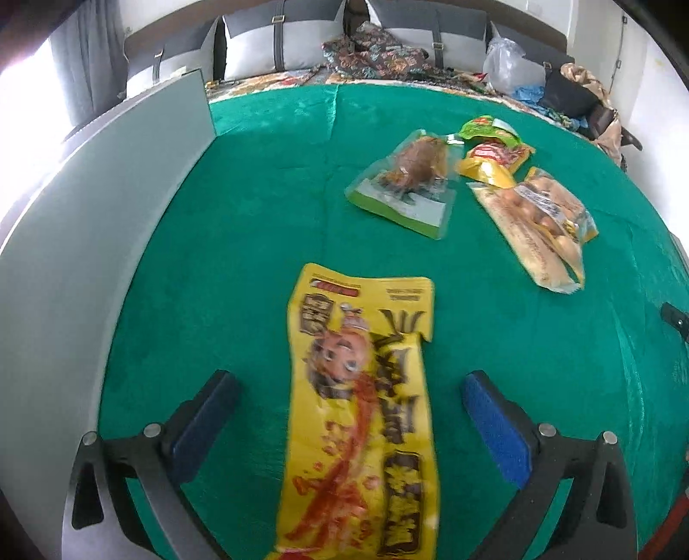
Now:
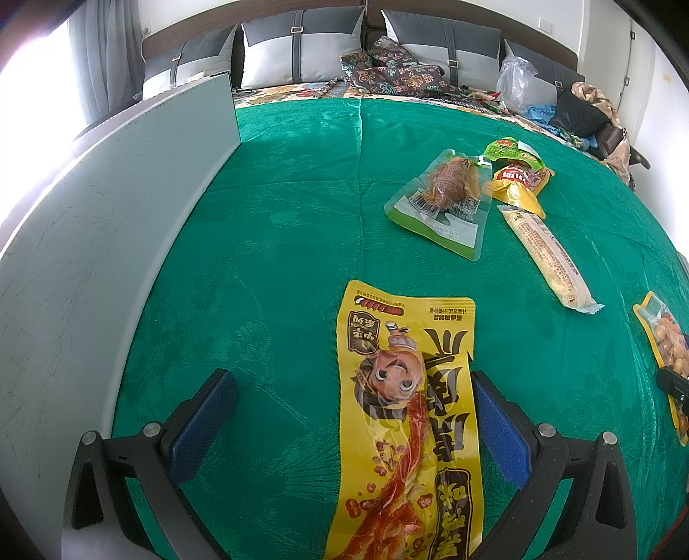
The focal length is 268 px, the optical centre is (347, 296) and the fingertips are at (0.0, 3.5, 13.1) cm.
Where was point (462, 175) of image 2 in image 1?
[428, 154]
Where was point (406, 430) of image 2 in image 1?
[353, 410]
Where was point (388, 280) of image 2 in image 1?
[347, 262]
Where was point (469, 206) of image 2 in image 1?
[436, 185]
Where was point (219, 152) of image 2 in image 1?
[194, 147]
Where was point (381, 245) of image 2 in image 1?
[342, 228]
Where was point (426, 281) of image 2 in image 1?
[387, 261]
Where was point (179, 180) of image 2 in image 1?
[154, 176]
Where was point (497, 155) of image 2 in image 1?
[471, 134]
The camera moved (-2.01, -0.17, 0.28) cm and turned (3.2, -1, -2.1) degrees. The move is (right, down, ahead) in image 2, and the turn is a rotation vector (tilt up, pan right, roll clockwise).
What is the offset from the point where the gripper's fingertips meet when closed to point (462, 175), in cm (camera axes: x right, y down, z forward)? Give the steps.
In image 1: (428, 154)
Lens distortion: too large to triangulate
Depth by eye ≈ 18.2 cm
Right of the camera ≈ 9.1 cm
Down from the camera ≈ -9.6 cm
Offset = (right, down, depth) − fingertips = (9.1, -9.6, 18.2) − (0.0, 3.5, 13.1) = (9.1, -13.1, 5.1) cm
Is that point where the fingertips would close? no
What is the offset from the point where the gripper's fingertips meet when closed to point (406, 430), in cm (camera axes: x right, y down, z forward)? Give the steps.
In image 1: (353, 410)
Lens distortion: too large to triangulate
Depth by eye ≈ 9.1 cm
Right of the camera ≈ 2.3 cm
Down from the camera ≈ 5.1 cm
Offset = (right, down, depth) − fingertips = (2.3, 5.1, 9.1) − (0.0, 3.5, 13.1) = (2.3, 1.6, -4.0) cm
Is that point where the fingertips would close? maybe
